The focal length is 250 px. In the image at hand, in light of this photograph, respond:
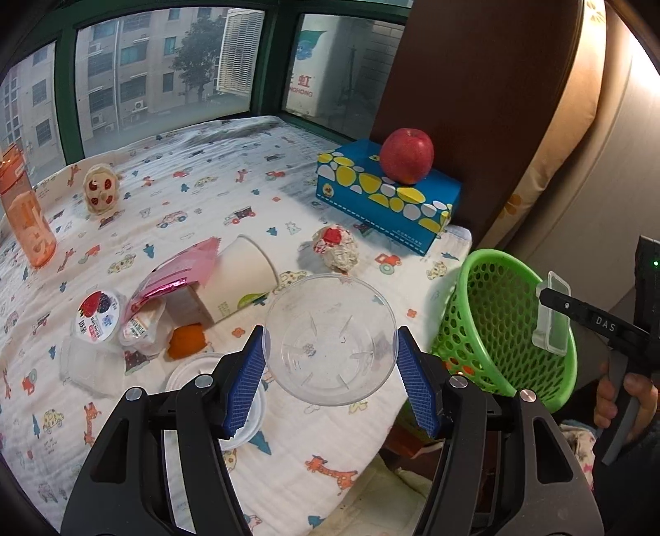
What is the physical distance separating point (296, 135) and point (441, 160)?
423mm

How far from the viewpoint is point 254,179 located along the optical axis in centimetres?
45.7

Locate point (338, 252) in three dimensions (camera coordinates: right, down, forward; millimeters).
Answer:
(8, -17, 314)

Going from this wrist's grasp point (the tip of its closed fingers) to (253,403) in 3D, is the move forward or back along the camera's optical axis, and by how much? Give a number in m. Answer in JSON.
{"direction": "forward", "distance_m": 0.076}

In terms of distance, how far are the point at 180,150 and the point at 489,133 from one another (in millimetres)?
675

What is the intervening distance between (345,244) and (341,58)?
929 mm

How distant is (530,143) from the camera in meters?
0.299

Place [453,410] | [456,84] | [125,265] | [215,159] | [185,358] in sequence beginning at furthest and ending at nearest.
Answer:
[215,159] → [456,84] → [125,265] → [185,358] → [453,410]

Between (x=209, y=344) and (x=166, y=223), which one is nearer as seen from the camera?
(x=209, y=344)

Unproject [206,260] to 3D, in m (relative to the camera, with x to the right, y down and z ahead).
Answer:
(-0.123, -0.006, 0.228)

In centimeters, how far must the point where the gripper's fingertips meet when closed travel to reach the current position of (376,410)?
14.7

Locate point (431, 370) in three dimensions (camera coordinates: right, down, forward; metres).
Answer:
(0.036, 0.038, 0.082)

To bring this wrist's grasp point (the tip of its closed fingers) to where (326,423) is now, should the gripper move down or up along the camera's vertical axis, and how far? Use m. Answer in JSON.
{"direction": "down", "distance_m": 0.111}

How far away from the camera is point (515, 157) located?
331 millimetres

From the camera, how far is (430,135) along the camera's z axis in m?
0.412

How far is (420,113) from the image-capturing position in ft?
1.306

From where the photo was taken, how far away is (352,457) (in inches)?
7.27

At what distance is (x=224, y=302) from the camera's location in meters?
0.234

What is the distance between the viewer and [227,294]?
9.24 inches

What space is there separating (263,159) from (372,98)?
0.844 metres

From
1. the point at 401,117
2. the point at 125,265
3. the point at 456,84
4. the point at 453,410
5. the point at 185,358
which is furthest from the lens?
the point at 401,117

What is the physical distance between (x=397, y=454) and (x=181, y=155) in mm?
850

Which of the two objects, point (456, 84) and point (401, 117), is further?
point (401, 117)

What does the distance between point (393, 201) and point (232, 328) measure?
0.900ft

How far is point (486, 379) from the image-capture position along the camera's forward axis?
0.231 metres

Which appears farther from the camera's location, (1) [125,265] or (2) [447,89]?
(2) [447,89]

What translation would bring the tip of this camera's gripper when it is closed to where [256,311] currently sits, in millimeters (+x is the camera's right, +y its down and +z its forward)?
(-86, 17, 146)
